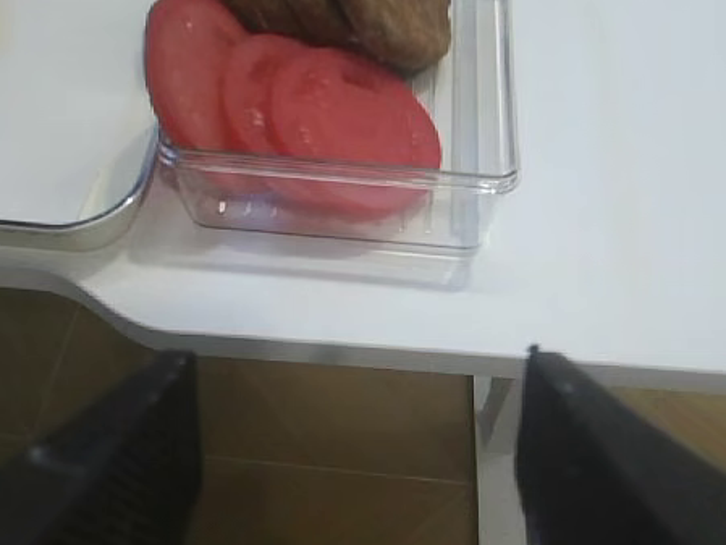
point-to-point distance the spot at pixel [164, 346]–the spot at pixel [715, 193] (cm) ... 25
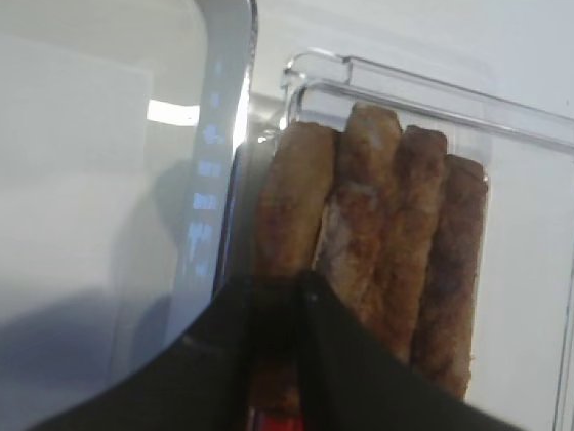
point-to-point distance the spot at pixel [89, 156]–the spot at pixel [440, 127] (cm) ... 15
